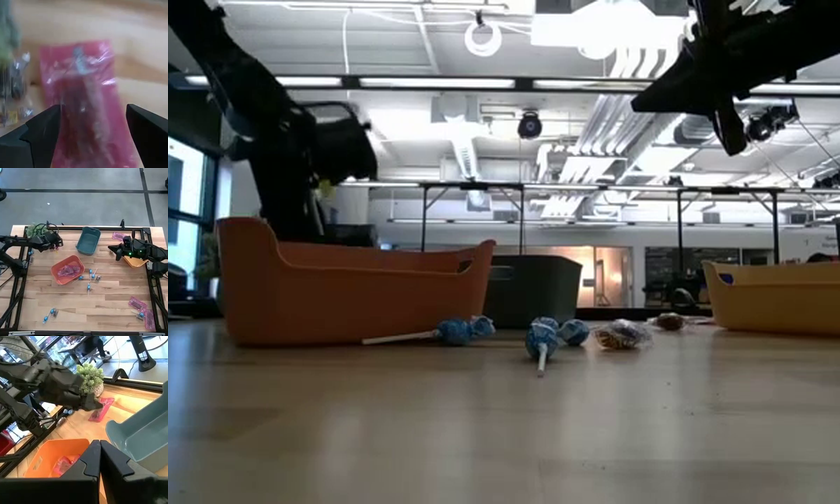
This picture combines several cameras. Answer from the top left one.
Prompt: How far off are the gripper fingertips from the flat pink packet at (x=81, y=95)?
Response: 2.1 cm

